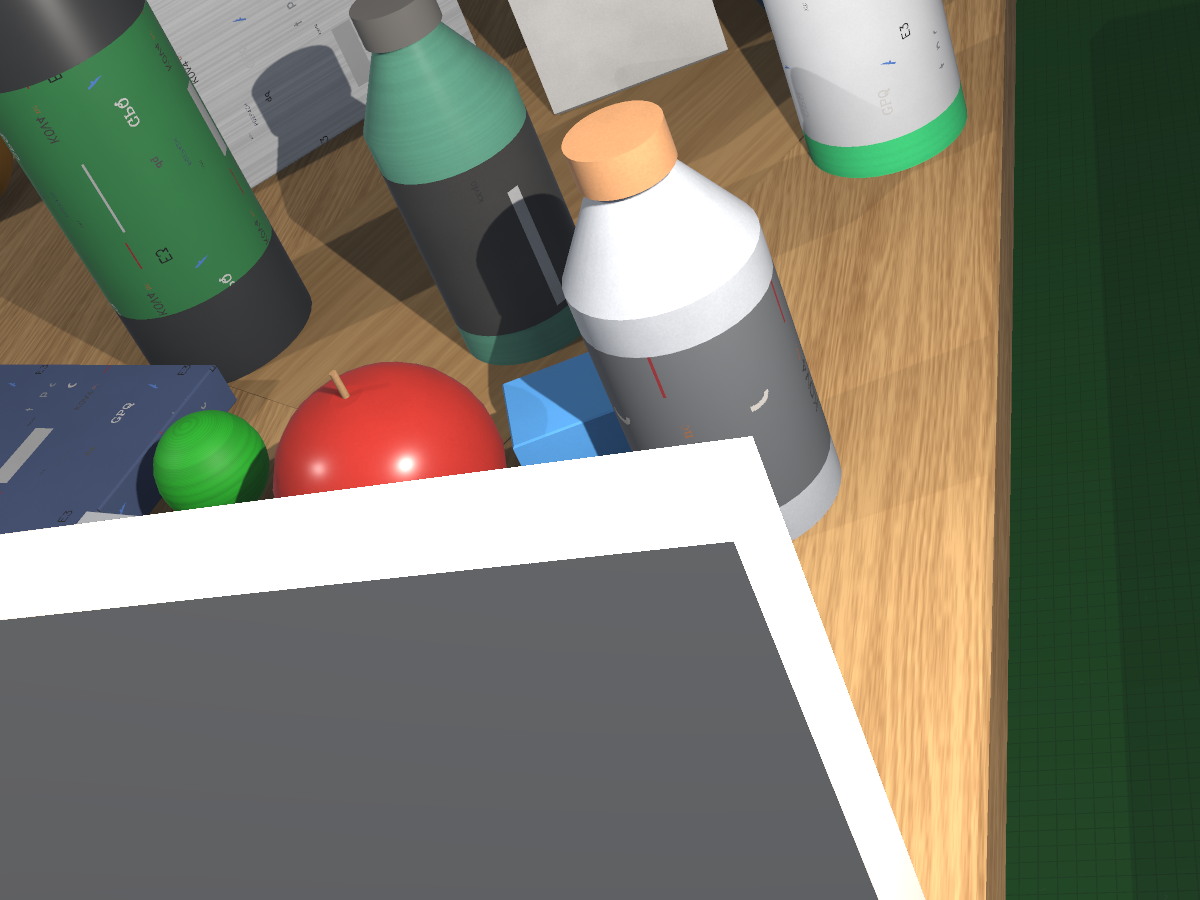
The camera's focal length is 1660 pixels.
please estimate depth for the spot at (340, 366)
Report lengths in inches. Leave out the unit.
27.1
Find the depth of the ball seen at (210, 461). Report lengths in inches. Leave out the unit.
23.8
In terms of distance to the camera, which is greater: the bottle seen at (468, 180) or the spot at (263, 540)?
bottle seen at (468, 180)
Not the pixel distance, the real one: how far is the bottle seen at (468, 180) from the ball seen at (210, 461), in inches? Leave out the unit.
5.5
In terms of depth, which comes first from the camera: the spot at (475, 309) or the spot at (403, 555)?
spot at (403, 555)
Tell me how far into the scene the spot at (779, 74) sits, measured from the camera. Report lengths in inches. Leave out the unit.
29.5
